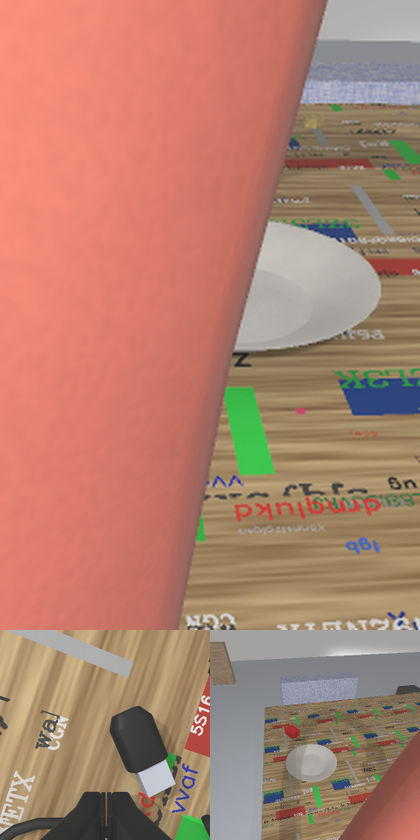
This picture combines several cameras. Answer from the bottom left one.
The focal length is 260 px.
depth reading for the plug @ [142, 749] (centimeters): 12.1
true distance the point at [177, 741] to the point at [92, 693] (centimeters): 5.2
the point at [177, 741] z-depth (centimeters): 14.2
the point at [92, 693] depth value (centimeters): 13.1
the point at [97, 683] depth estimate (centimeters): 13.1
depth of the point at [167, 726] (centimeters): 14.0
